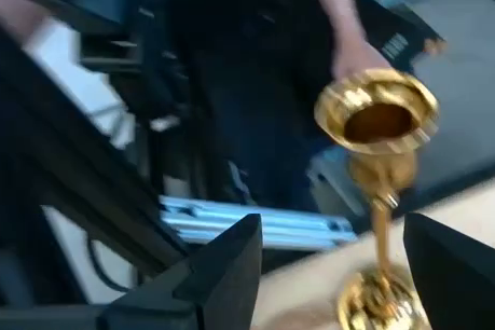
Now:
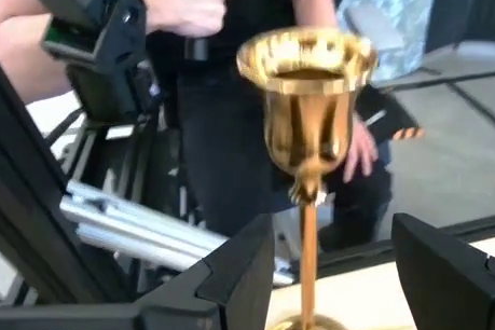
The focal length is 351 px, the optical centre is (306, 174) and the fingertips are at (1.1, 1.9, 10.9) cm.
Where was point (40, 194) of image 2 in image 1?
[147, 213]
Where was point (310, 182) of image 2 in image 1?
[383, 194]
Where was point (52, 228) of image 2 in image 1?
[161, 237]
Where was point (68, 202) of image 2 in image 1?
[167, 214]
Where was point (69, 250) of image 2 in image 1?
[180, 253]
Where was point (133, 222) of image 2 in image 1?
[219, 218]
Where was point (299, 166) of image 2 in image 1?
[373, 185]
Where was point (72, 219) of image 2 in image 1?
[175, 228]
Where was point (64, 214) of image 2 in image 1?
[168, 225]
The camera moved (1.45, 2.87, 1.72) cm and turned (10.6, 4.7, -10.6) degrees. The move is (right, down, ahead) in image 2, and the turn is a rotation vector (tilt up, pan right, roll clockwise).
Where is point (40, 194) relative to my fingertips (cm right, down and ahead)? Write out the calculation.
In image 1: (147, 213)
Lens distortion: small
With the camera's turn undone = (147, 213) rotated by (-10.6, -4.7, 10.6) degrees = (94, 248)
Parallax in x = 94 − 40 = 54 px
Pixels from centre = 94 − 306 = -212 px
Depth = (focal length × move right − pixels from centre × move ahead) / parallax = (351 × 1.45 − (-212) × 1.72) / 54 = (508.95 − (-364.64)) / 54 = 873.59 / 54 = 16.2 cm
Right of the camera ≈ -12.5 cm
Down from the camera ≈ 0.9 cm
From the fingertips = (right, down, depth) − fingertips = (-12.5, 0.9, 16.2) − (1.1, 1.9, 10.9) = (-13.6, -1.0, 5.3) cm
Would closing now pinch that exact spot? no
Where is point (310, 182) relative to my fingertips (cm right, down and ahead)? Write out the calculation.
In image 1: (383, 194)
Lens distortion: small
With the camera's turn undone = (383, 194) rotated by (-10.6, -4.7, 10.6) degrees = (344, 271)
Parallax in y = 271 − 182 = 89 px
Pixels from centre = 271 − 174 = 97 px
Depth = (focal length × move down − pixels from centre × move ahead) / parallax = (351 × 2.87 − 97 × 1.72) / 89 = (1007.37 − 166.84) / 89 = 840.53 / 89 = 9.4 cm
Right of the camera = (x − centre x) × depth / focal length = (310 − 306) × 9.4 / 351 = 0.1 cm
Down from the camera = (y − centre y) × depth / focal length = (182 − 174) × 9.4 / 351 = 0.2 cm
From the fingertips = (right, down, depth) − fingertips = (0.1, 0.2, 9.4) − (1.1, 1.9, 10.9) = (-1.0, -1.7, -1.5) cm
Would closing now pinch that exact spot? no
